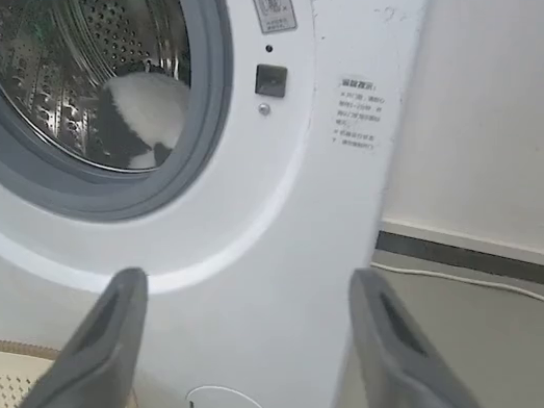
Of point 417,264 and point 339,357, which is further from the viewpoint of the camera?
point 417,264

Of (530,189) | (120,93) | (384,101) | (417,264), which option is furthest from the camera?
(417,264)

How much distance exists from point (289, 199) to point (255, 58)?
107 millimetres

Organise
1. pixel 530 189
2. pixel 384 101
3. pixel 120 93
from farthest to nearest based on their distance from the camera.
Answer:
pixel 530 189, pixel 120 93, pixel 384 101

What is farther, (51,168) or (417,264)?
(417,264)

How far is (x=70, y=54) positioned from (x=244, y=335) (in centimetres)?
48.6

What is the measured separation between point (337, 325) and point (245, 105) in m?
0.205

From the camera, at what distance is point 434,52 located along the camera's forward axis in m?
0.829

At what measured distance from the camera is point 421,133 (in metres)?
0.897

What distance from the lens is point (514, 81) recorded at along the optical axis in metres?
0.820

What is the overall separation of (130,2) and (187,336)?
52.2 centimetres

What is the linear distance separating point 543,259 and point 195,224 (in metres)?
0.718

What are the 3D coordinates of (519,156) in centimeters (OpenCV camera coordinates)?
(40.1, -7.5, 86.6)

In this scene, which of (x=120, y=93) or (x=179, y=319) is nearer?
(x=179, y=319)

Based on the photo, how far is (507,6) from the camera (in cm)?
77.9

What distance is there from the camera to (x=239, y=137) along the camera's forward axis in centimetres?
41.4

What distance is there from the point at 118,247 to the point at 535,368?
0.665 metres

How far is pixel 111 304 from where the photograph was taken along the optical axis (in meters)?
0.095

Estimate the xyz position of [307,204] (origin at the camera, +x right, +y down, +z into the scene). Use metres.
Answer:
(0.027, 0.001, 0.400)

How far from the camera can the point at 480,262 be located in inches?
37.96

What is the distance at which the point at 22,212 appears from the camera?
0.531 meters

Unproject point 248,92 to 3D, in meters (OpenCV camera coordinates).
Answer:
(-0.019, -0.083, 0.393)

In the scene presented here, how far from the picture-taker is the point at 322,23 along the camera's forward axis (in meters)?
0.336
